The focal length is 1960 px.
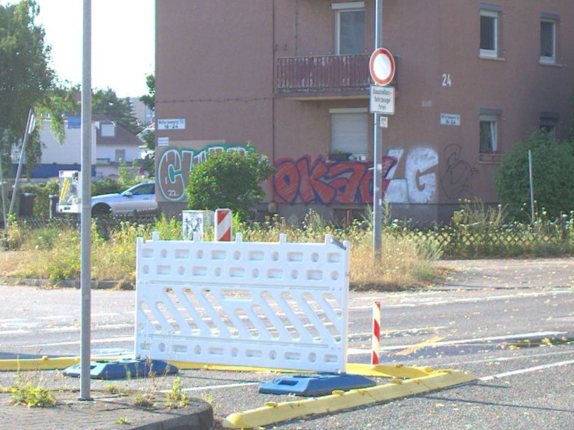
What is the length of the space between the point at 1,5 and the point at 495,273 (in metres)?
49.3

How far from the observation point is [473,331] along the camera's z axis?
20679 millimetres

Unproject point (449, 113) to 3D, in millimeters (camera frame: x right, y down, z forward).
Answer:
(4184, -2587, 50523)

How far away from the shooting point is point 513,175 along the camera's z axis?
159ft

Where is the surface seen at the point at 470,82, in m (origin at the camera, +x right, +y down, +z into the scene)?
(4.79, -3.43, 51.01)

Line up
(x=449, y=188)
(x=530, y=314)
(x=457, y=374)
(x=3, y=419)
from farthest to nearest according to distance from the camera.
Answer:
(x=449, y=188), (x=530, y=314), (x=457, y=374), (x=3, y=419)

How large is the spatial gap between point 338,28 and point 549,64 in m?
6.28

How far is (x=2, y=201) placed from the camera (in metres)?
58.6

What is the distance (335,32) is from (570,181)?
842cm

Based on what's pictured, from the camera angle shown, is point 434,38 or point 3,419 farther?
point 434,38

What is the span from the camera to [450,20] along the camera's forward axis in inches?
1989

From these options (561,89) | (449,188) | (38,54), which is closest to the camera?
(449,188)

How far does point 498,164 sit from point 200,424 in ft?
136

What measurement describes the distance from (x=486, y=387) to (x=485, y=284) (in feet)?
52.5

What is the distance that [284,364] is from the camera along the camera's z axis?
14.8 metres

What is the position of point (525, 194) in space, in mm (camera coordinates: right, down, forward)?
(5864, -496, 48213)

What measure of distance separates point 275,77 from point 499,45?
620cm

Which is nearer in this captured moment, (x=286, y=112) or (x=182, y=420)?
(x=182, y=420)

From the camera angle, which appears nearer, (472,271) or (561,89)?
(472,271)

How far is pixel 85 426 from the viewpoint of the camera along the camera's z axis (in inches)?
427

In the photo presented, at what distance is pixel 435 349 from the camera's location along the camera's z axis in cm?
1821

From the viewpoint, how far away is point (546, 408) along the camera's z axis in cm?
1330

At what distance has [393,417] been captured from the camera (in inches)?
498
